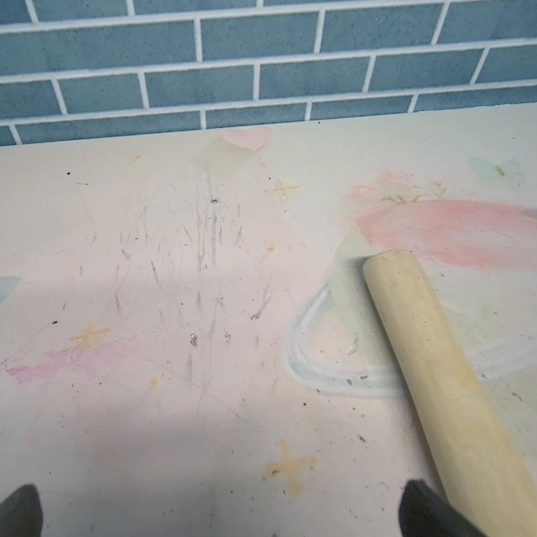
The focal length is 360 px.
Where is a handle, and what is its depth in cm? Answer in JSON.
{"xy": [485, 476], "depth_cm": 14.8}
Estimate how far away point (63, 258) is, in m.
0.267
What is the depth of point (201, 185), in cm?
32.0
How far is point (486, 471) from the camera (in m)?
0.149
